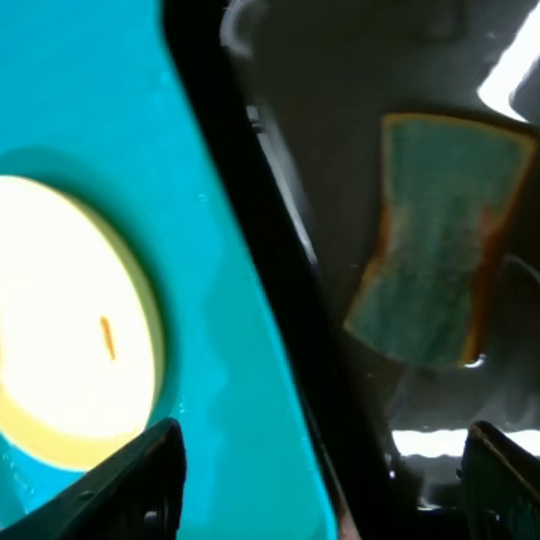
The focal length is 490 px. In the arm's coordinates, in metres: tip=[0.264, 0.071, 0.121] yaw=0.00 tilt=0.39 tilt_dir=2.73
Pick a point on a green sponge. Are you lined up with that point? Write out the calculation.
Green sponge: at (456, 159)
Going straight down, the gripper lands at: (417, 287)
Error right in the picture: about 0.011 m
Error up in the picture: about 0.050 m
Picture right, in the arm's axes = (cos(yaw), sin(yaw)) = (cos(0.00), sin(0.00)) = (1.000, 0.000)
Picture up, in the arm's axes = (-sin(yaw), cos(yaw)) = (0.000, 1.000)
Move = error right * picture right + error up * picture up = 0.011 * (1.000, 0.000) + 0.050 * (0.000, 1.000) = (0.011, 0.050) m
Target = tip + move = (0.264, 0.071) + (0.011, 0.050) = (0.275, 0.121) m
Length of the move = sqrt(0.011^2 + 0.050^2) = 0.051 m
Lined up (within 0.02 m)? 0.051 >= 0.02, so no
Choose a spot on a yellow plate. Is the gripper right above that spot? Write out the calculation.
Yellow plate: at (36, 278)
Going straight down, the gripper lands at: (417, 287)
Error right in the picture: about -0.240 m
Error up in the picture: about -0.031 m
Picture right, in the arm's axes = (cos(yaw), sin(yaw)) = (cos(0.00), sin(0.00)) = (1.000, 0.000)
Picture up, in the arm's axes = (-sin(yaw), cos(yaw)) = (0.000, 1.000)
Move = error right * picture right + error up * picture up = -0.240 * (1.000, 0.000) + (-0.031) * (0.000, 1.000) = (-0.240, -0.031) m
Target = tip + move = (0.264, 0.071) + (-0.240, -0.031) = (0.024, 0.040) m
Length of the move = sqrt((-0.240)^2 + (-0.031)^2) = 0.242 m
Lined up (within 0.02 m)? 0.242 >= 0.02, so no
